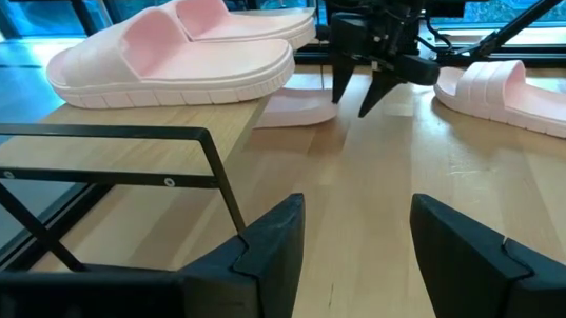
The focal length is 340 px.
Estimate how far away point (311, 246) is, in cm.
34.8
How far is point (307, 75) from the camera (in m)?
0.69
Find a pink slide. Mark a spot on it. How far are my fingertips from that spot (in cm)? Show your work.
Where the fingertips would meet: at (353, 211), depth ≈ 11.0 cm
Pink slide: at (137, 65), depth ≈ 29.2 cm
Forward = object depth - fingertip depth = 29.2 - 11.0 = 18.2 cm
Right of the fingertips ≈ -16.9 cm
Down from the fingertips ≈ -9.3 cm
Straight-line distance = sqrt(forward^2 + right^2 + down^2) = sqrt(18.2^2 + (-16.9)^2 + (-9.3)^2) = 26.5 cm
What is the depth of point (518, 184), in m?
0.40
